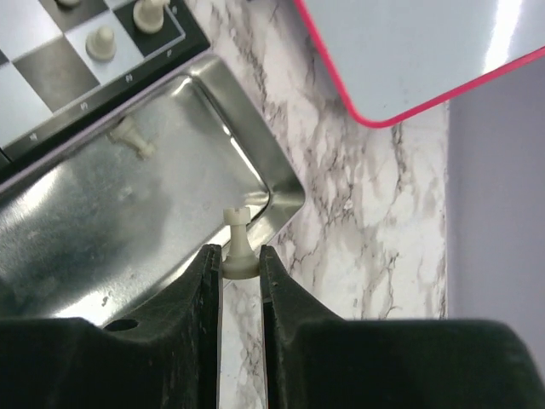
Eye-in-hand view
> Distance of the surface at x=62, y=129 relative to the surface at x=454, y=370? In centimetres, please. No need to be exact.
Close to 22 cm.
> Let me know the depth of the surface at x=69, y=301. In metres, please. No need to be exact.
Somewhere near 0.21 m.
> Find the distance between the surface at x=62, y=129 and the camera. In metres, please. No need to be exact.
Maybe 0.20 m.
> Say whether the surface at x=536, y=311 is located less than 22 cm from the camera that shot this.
no
